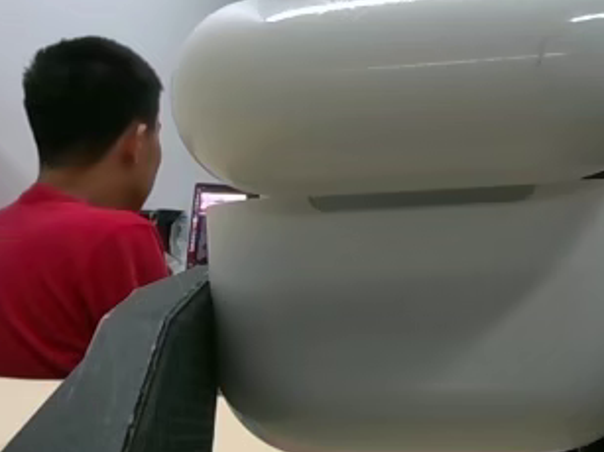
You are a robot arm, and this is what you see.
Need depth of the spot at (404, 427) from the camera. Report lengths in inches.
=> 3.4
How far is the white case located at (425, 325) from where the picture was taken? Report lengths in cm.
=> 8.7
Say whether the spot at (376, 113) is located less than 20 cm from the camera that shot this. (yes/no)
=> Yes.
